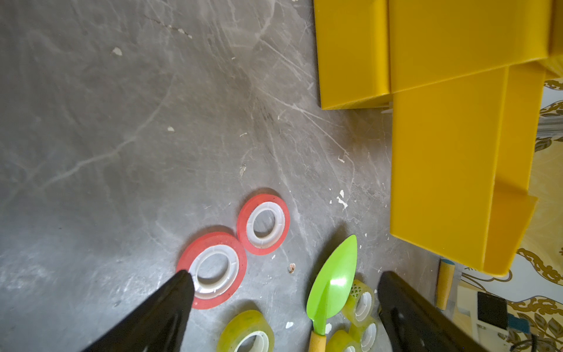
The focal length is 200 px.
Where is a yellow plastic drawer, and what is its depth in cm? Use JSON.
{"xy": [466, 121], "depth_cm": 11.6}
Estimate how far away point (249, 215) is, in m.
0.170
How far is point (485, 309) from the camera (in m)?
0.246
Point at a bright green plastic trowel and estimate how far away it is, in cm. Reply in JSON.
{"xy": [329, 294], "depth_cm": 24.2}
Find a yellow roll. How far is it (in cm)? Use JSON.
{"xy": [247, 325], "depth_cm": 17.0}
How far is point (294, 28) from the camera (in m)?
0.192
